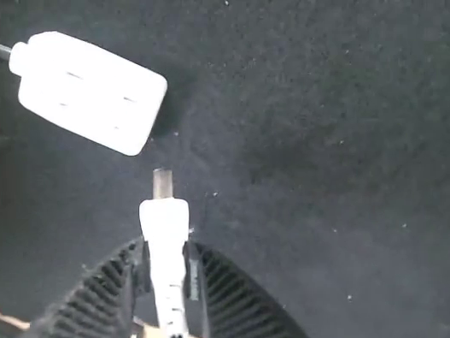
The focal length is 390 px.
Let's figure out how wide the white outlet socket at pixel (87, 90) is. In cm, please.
3
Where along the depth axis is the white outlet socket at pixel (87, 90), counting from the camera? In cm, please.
14
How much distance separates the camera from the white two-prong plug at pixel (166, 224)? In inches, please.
5
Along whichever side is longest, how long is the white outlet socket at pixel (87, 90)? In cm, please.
6
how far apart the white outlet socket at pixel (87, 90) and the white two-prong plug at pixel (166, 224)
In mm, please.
57
